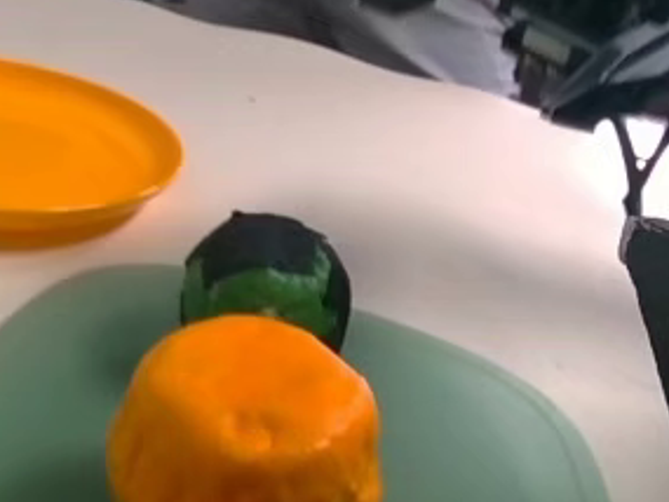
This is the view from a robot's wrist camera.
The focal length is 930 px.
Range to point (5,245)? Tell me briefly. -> Roughly 36.7 centimeters.
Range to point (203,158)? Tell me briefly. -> Roughly 51.2 centimeters.
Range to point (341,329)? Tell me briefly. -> Roughly 31.0 centimeters.
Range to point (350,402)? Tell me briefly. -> Roughly 23.0 centimeters.
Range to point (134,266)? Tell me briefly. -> Roughly 37.5 centimeters.
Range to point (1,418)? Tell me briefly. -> Roughly 26.9 centimeters.
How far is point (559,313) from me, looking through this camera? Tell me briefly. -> Around 43.6 centimeters.
